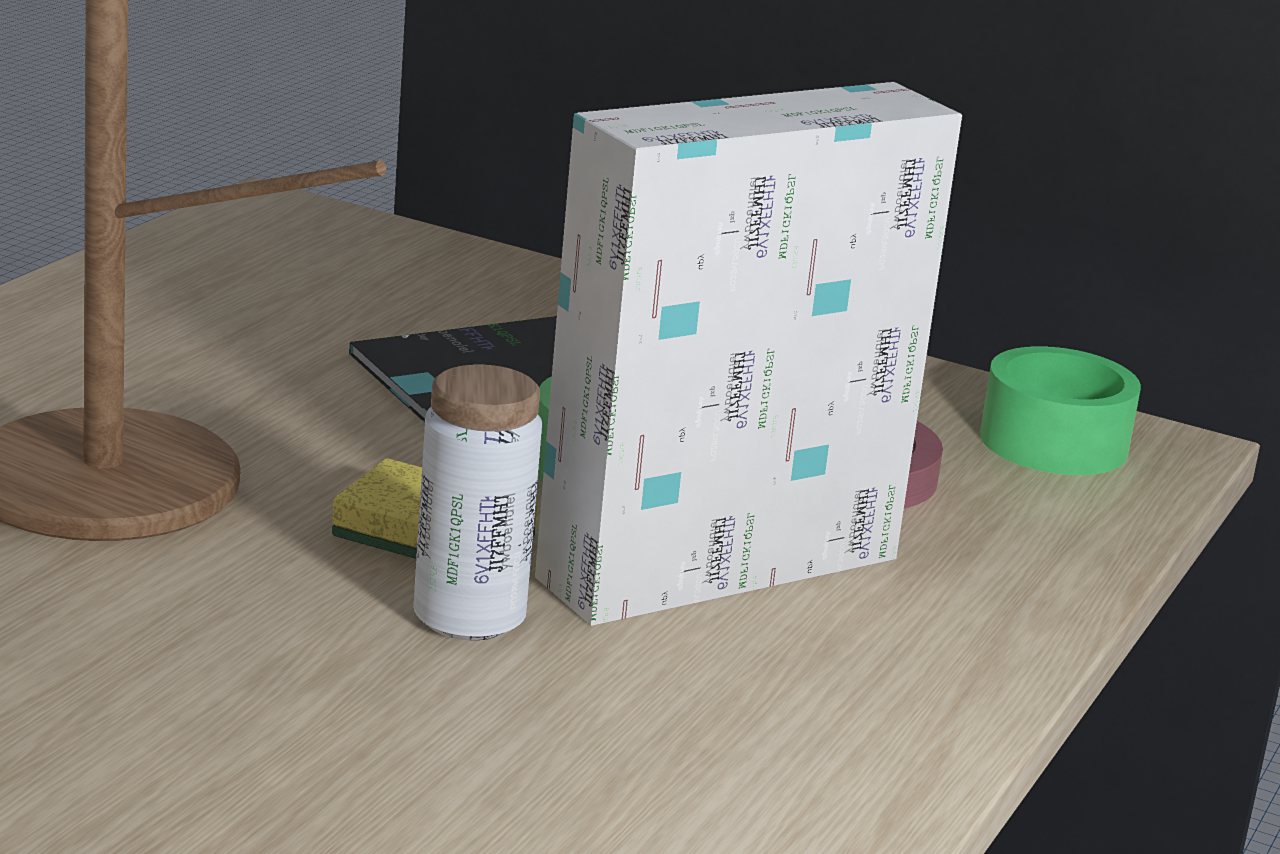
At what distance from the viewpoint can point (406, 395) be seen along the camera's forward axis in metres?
1.64

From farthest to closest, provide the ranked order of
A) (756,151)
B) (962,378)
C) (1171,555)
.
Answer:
1. (962,378)
2. (1171,555)
3. (756,151)

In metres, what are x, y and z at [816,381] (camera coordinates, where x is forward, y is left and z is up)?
(1.408, -0.097, 0.025)

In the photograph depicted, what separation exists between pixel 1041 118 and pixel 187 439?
2.475ft

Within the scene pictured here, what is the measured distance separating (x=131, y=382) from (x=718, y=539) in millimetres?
432

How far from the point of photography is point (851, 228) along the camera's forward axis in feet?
4.52

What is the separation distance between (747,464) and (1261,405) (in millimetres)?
684

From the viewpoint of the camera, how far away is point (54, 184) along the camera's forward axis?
4488 mm

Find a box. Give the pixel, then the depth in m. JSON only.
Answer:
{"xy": [739, 342], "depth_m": 1.367}

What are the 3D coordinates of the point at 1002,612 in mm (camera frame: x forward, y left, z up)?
(1450, -204, -105)

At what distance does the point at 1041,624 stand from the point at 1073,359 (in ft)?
0.98

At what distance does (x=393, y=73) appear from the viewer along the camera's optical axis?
5.28 metres

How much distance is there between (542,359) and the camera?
5.582 ft

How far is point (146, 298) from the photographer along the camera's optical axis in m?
1.76

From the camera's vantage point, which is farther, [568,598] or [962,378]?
[962,378]

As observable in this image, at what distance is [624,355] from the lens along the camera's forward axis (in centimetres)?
132.8

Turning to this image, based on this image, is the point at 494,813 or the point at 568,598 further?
the point at 568,598

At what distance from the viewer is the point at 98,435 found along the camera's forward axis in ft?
4.83
